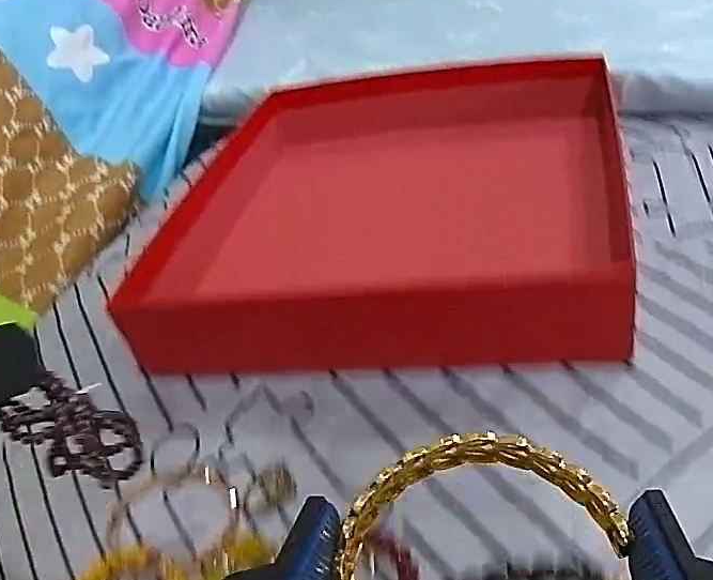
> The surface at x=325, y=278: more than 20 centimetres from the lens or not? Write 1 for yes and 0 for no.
1
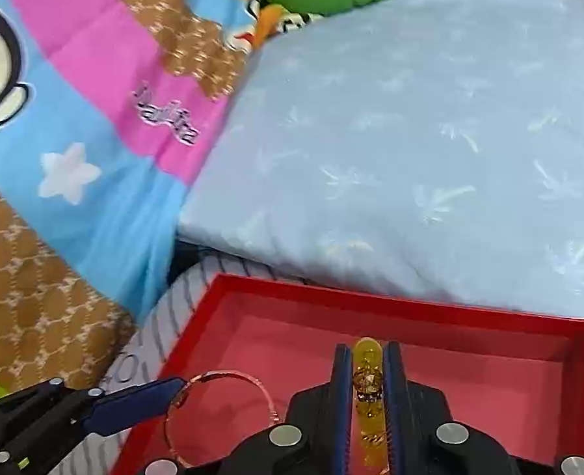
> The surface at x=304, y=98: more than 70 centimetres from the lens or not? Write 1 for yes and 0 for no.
0
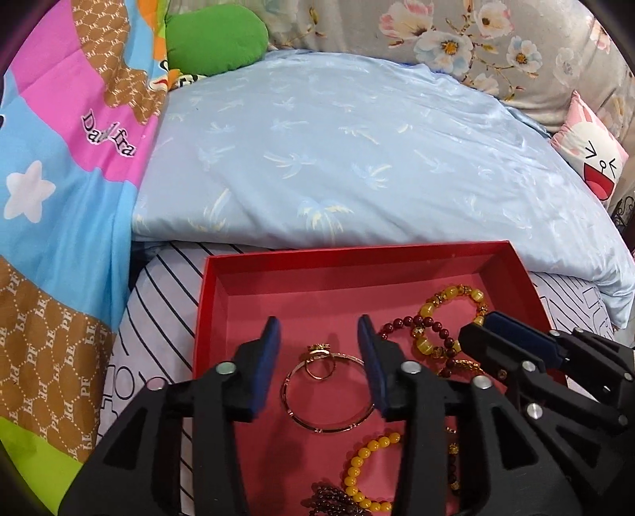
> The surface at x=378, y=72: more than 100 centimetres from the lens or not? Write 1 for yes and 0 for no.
0
